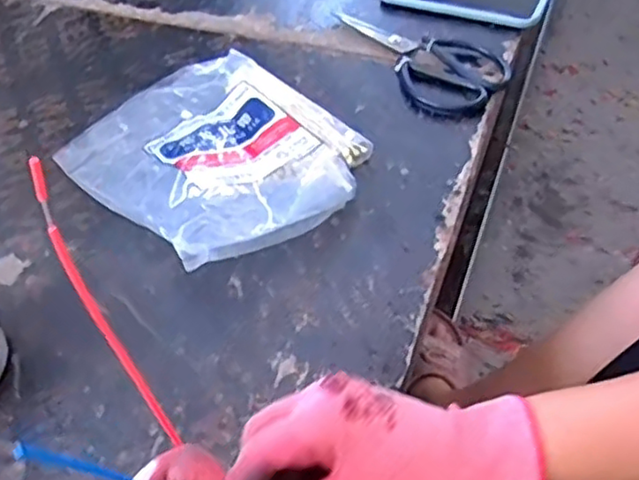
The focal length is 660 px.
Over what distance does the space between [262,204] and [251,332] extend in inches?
3.77

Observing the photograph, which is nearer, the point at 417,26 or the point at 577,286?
the point at 417,26

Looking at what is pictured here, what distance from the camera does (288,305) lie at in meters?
0.48

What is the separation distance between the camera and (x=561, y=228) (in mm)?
1180

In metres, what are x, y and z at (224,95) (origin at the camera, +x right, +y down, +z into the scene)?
(-0.089, -0.135, 0.622)

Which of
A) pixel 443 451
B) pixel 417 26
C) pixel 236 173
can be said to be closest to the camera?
pixel 443 451

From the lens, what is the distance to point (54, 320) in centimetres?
48.6

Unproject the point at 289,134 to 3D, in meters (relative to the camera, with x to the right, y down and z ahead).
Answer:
(-0.025, -0.088, 0.557)

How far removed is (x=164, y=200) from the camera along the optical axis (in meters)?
0.49

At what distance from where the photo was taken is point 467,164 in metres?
0.55

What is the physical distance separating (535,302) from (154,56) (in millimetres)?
731

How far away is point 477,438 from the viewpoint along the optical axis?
317mm

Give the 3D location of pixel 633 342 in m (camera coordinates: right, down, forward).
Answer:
(0.256, 0.084, 0.541)

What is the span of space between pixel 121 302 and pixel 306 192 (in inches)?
6.41

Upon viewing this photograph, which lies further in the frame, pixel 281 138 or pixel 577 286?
pixel 577 286

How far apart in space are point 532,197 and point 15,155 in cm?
90.6

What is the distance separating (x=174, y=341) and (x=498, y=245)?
80.6 cm

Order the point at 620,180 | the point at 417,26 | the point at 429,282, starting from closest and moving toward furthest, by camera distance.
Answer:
the point at 429,282
the point at 417,26
the point at 620,180

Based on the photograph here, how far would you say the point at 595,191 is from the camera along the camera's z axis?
121.2 centimetres

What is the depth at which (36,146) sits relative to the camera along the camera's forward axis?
2.018ft

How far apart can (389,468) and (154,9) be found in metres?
0.59

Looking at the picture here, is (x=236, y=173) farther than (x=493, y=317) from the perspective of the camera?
No

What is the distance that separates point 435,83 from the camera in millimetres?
613
